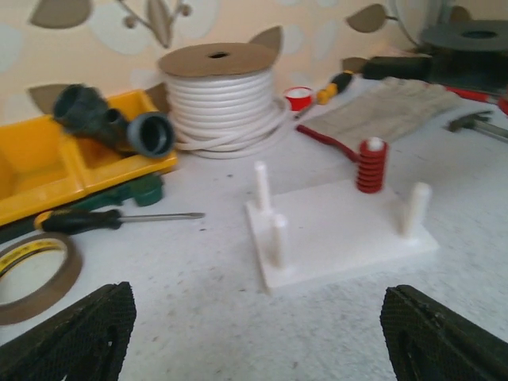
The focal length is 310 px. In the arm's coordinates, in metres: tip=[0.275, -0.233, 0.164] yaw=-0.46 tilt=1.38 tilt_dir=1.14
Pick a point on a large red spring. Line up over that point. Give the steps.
Large red spring: pixel (369, 178)
Spot straight below the gripper: below the picture
Error right in the picture ~ 0.101 m
Error up in the picture ~ 0.218 m
Picture right, in the arm's axes = (cos(yaw), sin(yaw)) = (cos(-0.46), sin(-0.46)) = (0.896, -0.444)
Picture up, in the arm's axes = (-sin(yaw), cos(yaw)) = (0.444, 0.896)
Move = error right * picture right + error up * picture up = 0.101 * (0.896, -0.444) + 0.218 * (0.444, 0.896) = (0.187, 0.150) m
Target = tip + move = (0.275, -0.233) + (0.187, 0.150) = (0.462, -0.083) m
Distance to move = sqrt(0.187**2 + 0.150**2) = 0.240 m
Lined up before moving (within 0.02 m)? 0.240 >= 0.02, so no
